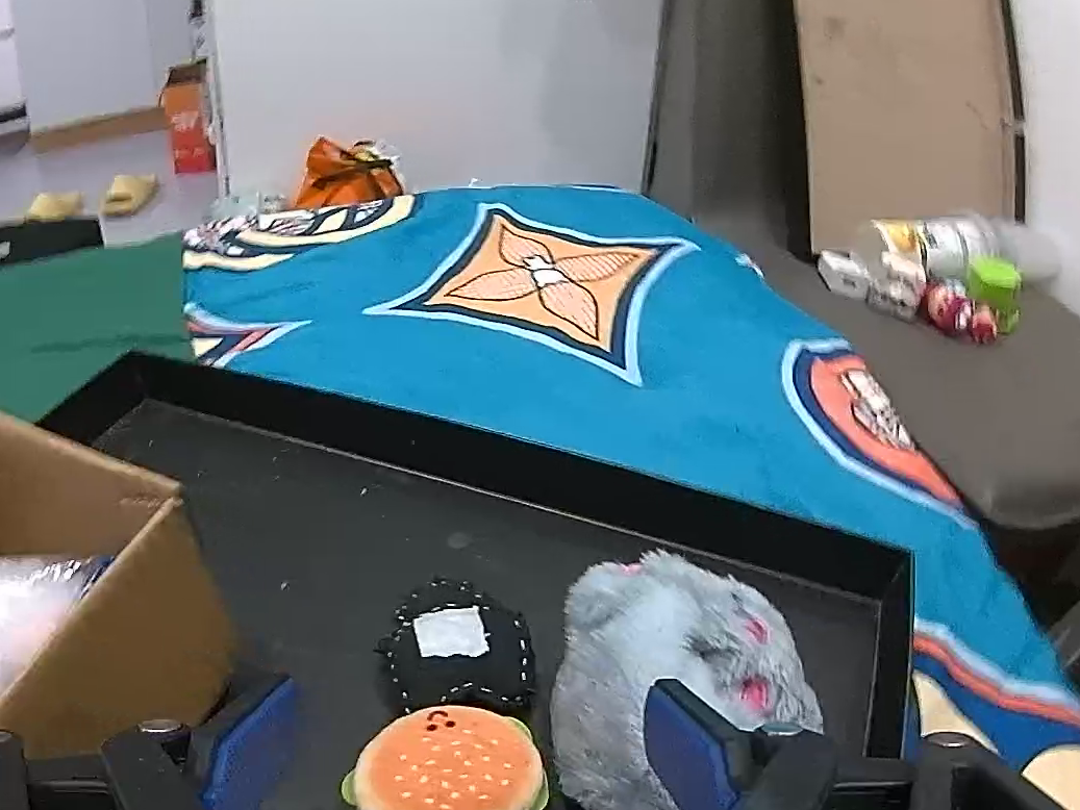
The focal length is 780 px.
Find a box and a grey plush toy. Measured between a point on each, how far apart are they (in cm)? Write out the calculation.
Box: pixel (184, 85), depth: about 175.0 cm
Grey plush toy: pixel (647, 622), depth: about 21.7 cm
Gap across the image: about 139.5 cm
Depth gap = 175.0 - 21.7 = 153.3 cm
Distance = sqrt(gap across the image^2 + depth gap^2) = sqrt(139.5^2 + 153.3^2) = 207.3 cm
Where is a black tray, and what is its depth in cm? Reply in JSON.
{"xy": [323, 504], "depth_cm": 34.4}
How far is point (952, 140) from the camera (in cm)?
63.4
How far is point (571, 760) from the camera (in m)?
0.223
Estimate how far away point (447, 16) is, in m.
1.297
